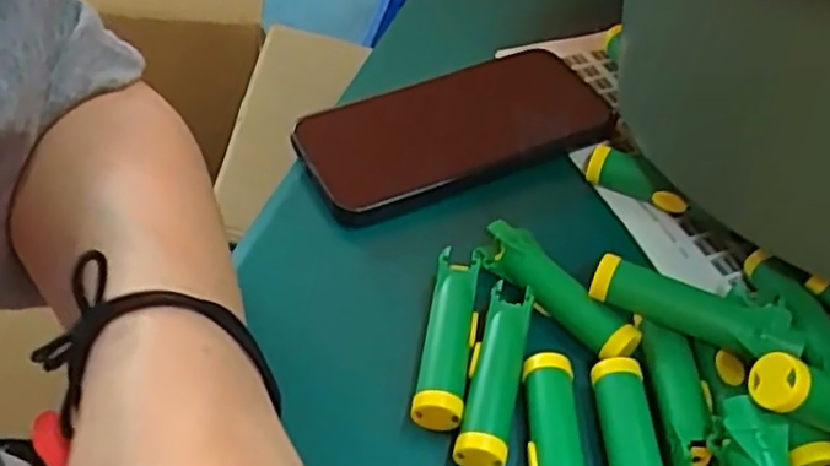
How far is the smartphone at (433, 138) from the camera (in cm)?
41.1
